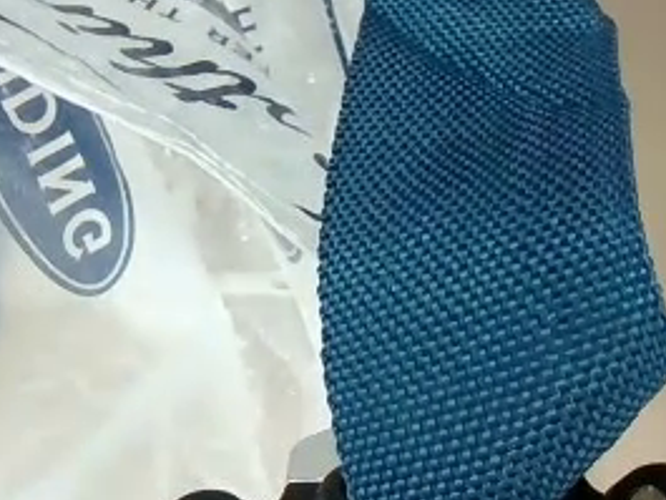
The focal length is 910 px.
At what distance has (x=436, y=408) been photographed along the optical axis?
10.0cm

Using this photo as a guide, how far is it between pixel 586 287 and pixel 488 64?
0.112 feet

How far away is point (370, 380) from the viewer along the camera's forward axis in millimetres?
101

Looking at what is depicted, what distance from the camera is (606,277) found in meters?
0.105

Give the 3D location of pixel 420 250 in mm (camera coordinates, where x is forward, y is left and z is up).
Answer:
(106, -10, 0)

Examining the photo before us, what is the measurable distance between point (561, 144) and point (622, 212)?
0.012 metres

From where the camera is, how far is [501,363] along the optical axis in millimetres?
101

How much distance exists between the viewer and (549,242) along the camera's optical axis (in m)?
0.106

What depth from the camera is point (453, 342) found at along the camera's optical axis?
0.101 meters

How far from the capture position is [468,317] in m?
0.102

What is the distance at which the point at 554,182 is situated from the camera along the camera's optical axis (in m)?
0.110

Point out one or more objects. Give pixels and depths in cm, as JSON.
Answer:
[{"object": "navy strap handle", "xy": [468, 232], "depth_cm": 10.6}]

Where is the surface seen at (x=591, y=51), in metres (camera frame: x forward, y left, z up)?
(0.120, -0.036, 0.027)
